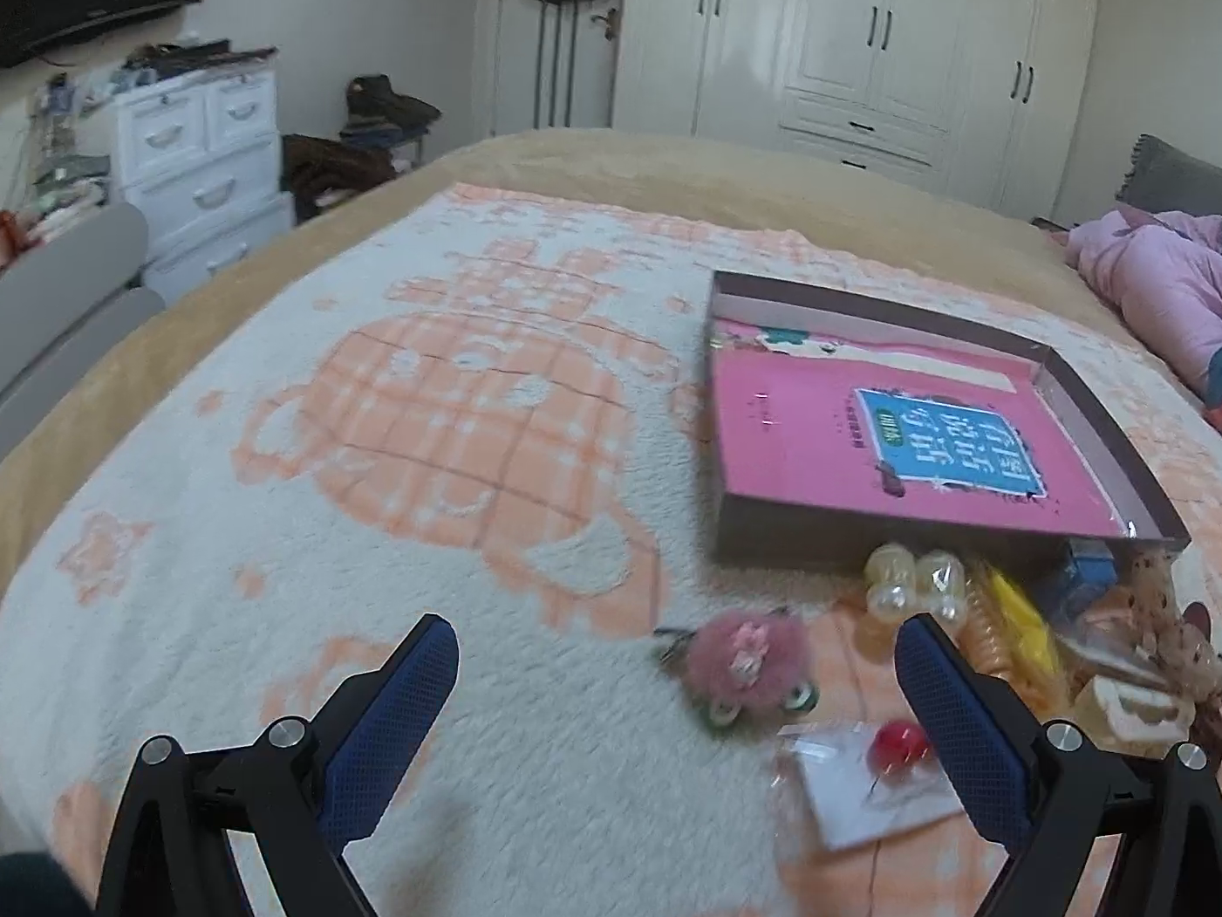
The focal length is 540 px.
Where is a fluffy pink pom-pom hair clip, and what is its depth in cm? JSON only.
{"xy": [748, 660], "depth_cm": 15.1}
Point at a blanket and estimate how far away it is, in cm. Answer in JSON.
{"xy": [457, 420], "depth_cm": 25.8}
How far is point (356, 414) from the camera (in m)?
0.254
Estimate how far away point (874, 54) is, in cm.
181.8
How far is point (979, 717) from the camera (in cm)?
7.1
